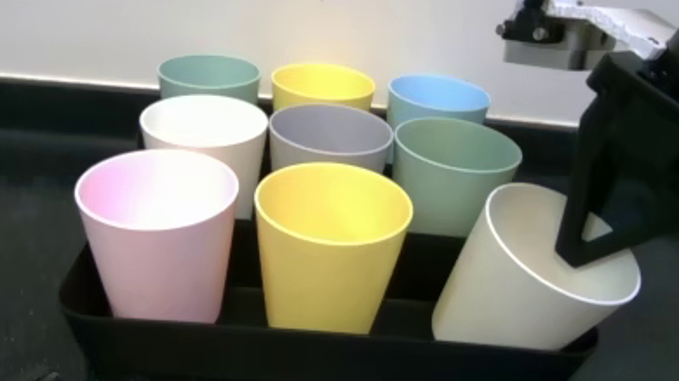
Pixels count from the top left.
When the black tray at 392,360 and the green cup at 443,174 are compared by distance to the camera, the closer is the black tray.
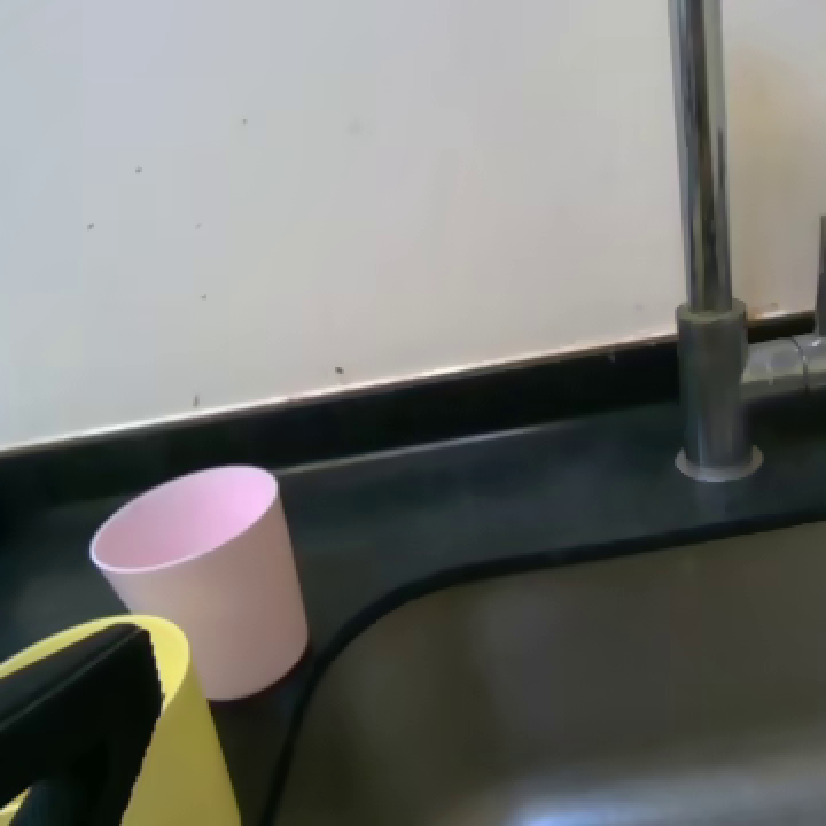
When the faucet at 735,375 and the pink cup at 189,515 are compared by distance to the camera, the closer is the pink cup.
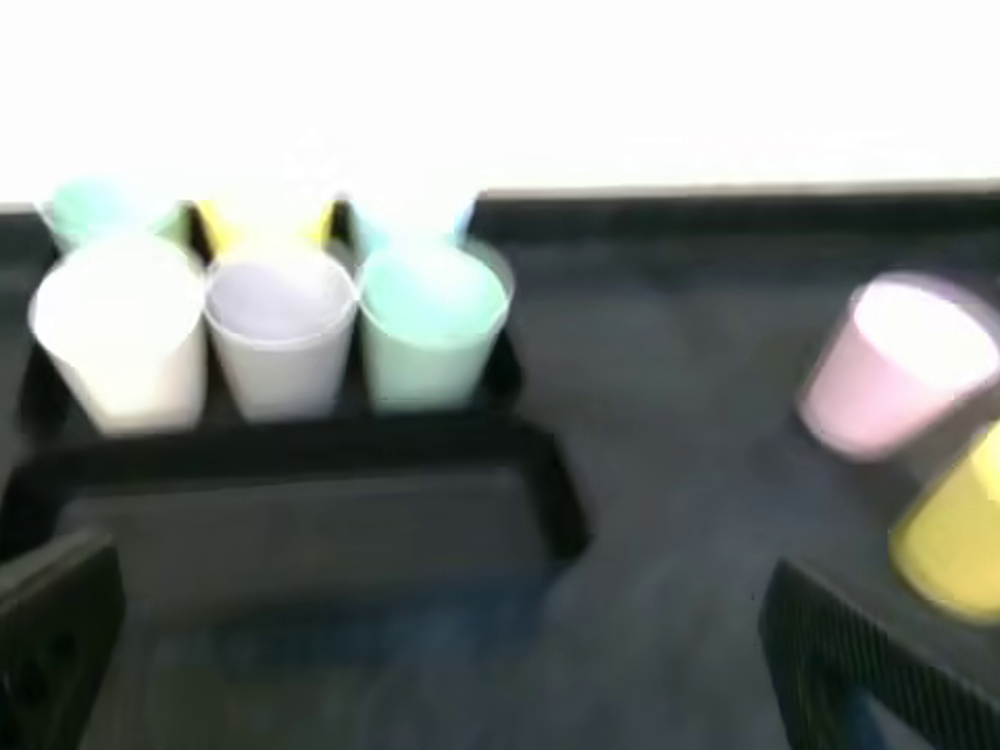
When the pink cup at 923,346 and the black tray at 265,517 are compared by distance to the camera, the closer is the black tray.
